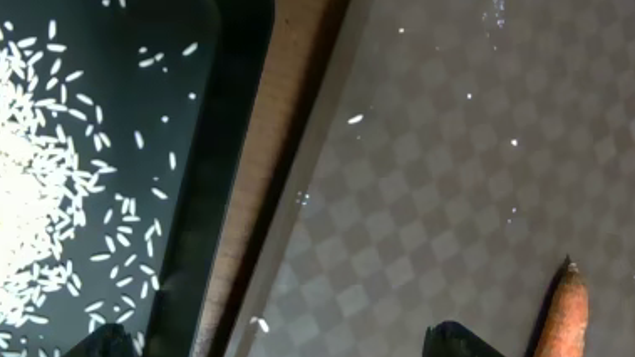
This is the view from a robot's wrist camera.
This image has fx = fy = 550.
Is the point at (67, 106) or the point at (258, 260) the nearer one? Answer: point at (67, 106)
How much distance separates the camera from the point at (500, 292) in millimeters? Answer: 270
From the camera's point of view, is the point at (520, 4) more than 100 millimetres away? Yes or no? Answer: Yes
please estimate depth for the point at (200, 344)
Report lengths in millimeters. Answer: 221
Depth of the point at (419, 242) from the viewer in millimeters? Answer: 250
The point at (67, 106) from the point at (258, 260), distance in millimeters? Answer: 95
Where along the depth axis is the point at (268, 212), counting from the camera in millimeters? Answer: 225
